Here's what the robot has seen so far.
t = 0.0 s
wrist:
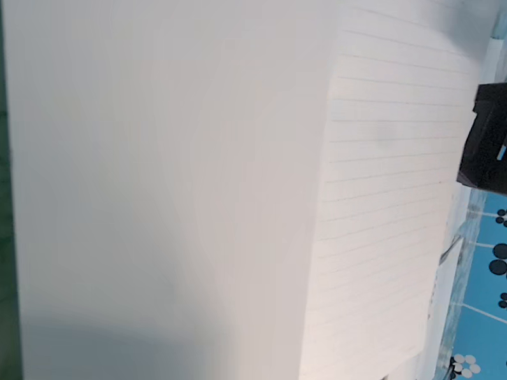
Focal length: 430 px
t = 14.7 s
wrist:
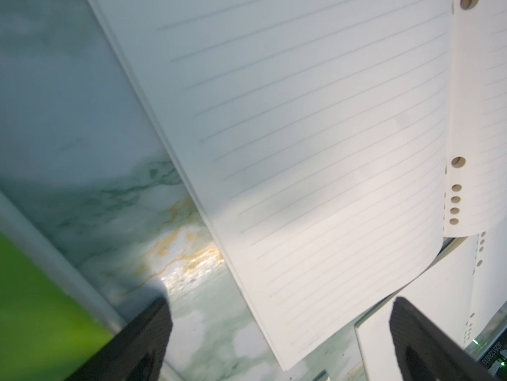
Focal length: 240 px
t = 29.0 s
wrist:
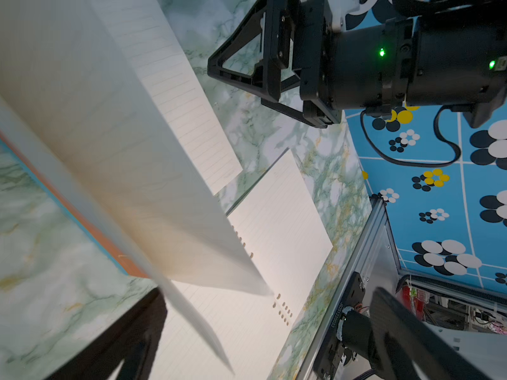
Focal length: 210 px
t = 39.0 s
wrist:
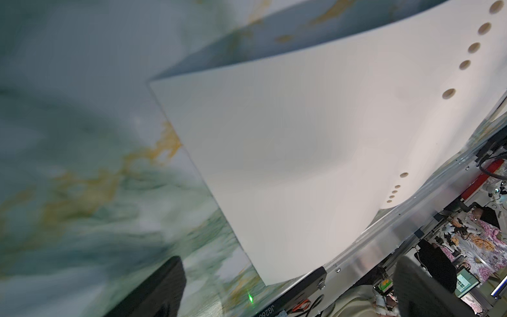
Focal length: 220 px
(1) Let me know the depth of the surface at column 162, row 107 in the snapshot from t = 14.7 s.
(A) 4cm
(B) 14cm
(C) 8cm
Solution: (C)
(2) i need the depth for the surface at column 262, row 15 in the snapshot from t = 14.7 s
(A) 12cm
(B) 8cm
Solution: (B)
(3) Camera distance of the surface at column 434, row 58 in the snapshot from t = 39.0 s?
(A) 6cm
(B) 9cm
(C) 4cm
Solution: (B)
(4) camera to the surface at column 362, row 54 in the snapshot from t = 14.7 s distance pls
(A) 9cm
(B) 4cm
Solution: (A)
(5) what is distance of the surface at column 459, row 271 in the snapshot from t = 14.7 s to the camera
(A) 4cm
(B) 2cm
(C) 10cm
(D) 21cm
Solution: (D)
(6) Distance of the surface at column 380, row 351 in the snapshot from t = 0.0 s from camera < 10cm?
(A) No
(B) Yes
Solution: (A)
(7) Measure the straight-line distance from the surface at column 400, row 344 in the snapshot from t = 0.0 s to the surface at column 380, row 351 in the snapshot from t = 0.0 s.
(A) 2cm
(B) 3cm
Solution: (B)
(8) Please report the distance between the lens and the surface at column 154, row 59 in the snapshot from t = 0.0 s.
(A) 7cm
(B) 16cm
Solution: (A)
